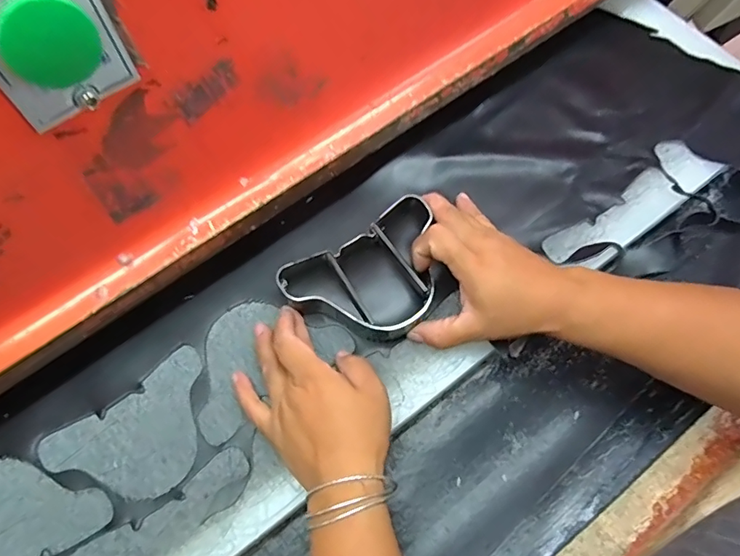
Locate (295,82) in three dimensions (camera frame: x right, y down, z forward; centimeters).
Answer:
(-5.3, -13.4, 35.8)

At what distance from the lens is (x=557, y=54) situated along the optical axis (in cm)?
55.2

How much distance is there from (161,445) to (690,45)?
66.6cm

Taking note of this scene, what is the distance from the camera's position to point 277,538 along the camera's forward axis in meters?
0.384

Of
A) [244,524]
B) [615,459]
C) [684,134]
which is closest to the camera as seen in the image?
[244,524]

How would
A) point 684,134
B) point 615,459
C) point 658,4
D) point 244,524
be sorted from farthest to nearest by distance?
point 658,4, point 684,134, point 615,459, point 244,524

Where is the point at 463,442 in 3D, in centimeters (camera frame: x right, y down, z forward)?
(8.0, 14.2, 41.4)

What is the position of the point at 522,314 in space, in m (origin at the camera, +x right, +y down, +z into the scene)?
(0.117, 0.030, 0.383)

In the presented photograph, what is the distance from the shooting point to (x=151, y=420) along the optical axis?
38.7 cm

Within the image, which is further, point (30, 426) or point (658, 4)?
point (658, 4)

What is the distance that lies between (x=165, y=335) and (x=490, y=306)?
0.893 feet

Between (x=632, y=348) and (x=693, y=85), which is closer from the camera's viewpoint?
(x=632, y=348)

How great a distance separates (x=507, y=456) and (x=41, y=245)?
0.389 metres

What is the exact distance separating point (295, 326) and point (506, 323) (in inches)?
6.56

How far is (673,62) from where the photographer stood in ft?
1.850

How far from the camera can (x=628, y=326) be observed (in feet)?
1.184

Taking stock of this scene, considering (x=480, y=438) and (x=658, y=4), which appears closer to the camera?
(x=480, y=438)

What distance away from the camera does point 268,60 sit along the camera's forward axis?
13.09 inches

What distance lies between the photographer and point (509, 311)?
0.384 meters

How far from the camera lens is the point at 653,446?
0.394m

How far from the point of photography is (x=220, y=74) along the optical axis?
0.314 metres

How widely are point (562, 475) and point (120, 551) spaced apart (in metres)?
0.346

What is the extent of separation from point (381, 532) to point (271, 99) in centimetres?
30.3
